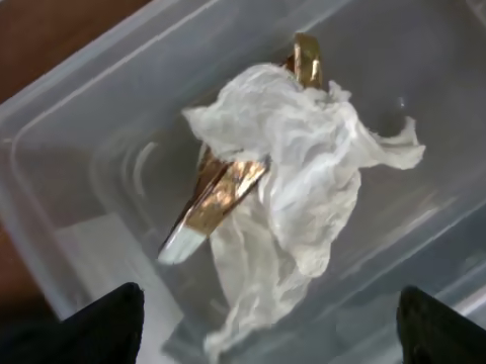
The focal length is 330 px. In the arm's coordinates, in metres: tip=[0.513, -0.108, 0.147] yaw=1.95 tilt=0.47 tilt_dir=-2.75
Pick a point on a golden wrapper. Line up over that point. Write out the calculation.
Golden wrapper: at (221, 192)
Where the gripper would land: (269, 241)
Error right in the image ~ -0.030 m
Error up in the image ~ 0.031 m
Image right, in the arm's axes = (cos(yaw), sin(yaw)) = (cos(1.95), sin(1.95)) = (-0.370, 0.929)
Image up, in the arm's axes = (-sin(yaw), cos(yaw)) = (-0.929, -0.370)
Move = error right * image right + error up * image up = -0.030 * (-0.370, 0.929) + 0.031 * (-0.929, -0.370) = (-0.018, -0.039) m
Goal = tip + move = (0.513, -0.108) + (-0.018, -0.039) = (0.495, -0.147) m
Distance to move = sqrt((-0.018)**2 + (-0.039)**2) = 0.043 m
Lined up to begin with (within 0.02 m)? 0.043 >= 0.02, so no
